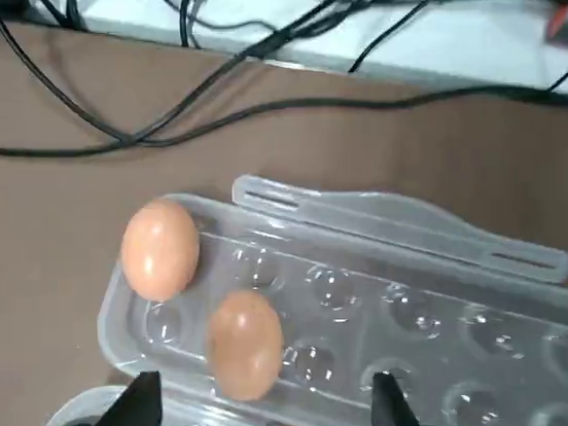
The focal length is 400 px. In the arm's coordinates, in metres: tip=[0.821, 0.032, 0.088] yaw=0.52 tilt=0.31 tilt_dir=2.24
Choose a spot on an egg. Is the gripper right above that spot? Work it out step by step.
Egg: pixel (161, 237)
Where the gripper would land: (281, 365)
Error right in the picture ≈ -0.065 m
Error up in the picture ≈ 0.068 m
Picture right, in the arm's axes = (cos(yaw), sin(yaw)) = (cos(0.52), sin(0.52)) = (0.868, 0.497)
Picture up, in the arm's axes = (-sin(yaw), cos(yaw)) = (-0.497, 0.868)
Move = error right * picture right + error up * picture up = -0.065 * (0.868, 0.497) + 0.068 * (-0.497, 0.868) = (-0.090, 0.027) m
Goal = tip + move = (0.821, 0.032) + (-0.090, 0.027) = (0.731, 0.059) m
Distance to move = sqrt((-0.090)^2 + 0.027^2) = 0.094 m
Lined up (within 0.02 m)? 0.094 >= 0.02, so no
